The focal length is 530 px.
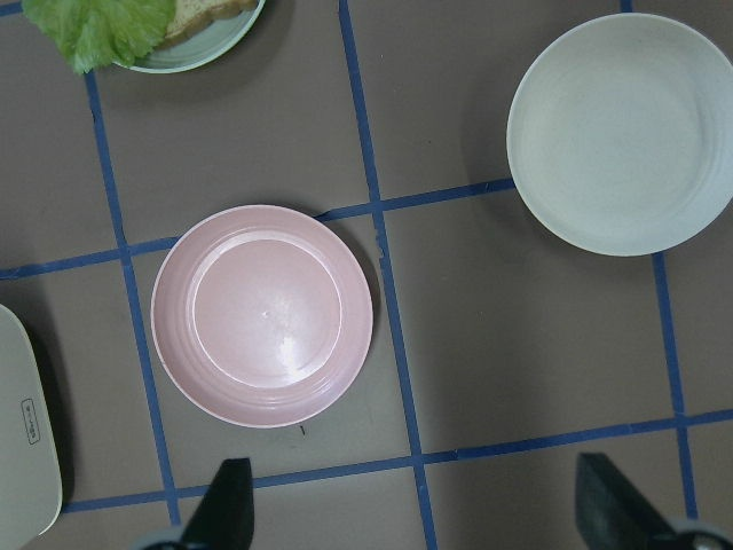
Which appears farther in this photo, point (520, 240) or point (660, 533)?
point (520, 240)

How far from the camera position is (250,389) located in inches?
19.80

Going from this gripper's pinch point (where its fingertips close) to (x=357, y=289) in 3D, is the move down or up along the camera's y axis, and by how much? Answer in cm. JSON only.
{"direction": "up", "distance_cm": 4.6}

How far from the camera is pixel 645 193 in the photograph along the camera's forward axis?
46.4 centimetres

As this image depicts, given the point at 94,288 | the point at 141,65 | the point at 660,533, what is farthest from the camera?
the point at 94,288

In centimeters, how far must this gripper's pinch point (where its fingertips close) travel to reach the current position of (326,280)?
34.0

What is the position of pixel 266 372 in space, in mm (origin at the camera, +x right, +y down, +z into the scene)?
(-98, 91, 502)

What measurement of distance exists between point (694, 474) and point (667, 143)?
30.2cm

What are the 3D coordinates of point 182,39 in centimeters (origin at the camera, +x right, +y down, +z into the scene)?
(-16.7, -21.2, 47.3)

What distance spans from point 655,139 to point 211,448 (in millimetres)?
495

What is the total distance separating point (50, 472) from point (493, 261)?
17.82 inches

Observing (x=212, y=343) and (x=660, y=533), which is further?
(x=212, y=343)

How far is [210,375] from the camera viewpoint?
0.50 metres

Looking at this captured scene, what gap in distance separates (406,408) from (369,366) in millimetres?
53

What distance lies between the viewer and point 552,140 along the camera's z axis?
0.47m

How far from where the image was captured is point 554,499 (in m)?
0.49

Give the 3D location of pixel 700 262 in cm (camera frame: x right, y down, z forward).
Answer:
(29.5, -1.3, 47.3)

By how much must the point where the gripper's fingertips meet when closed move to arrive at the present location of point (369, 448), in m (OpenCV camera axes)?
(-0.013, 0.105, 0.342)

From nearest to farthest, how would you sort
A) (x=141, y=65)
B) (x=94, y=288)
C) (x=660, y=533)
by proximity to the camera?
(x=660, y=533)
(x=141, y=65)
(x=94, y=288)

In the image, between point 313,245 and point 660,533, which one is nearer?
point 660,533

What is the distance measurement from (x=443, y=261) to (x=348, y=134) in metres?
0.14

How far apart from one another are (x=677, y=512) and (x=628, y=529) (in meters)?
0.46

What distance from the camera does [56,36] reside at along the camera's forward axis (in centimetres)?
44.9

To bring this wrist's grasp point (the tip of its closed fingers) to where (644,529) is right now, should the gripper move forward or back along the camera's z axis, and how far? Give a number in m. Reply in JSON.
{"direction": "back", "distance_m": 0.048}

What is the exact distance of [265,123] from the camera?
1.598 ft

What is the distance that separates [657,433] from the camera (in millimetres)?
486

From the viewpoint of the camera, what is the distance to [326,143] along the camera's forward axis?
1.592ft
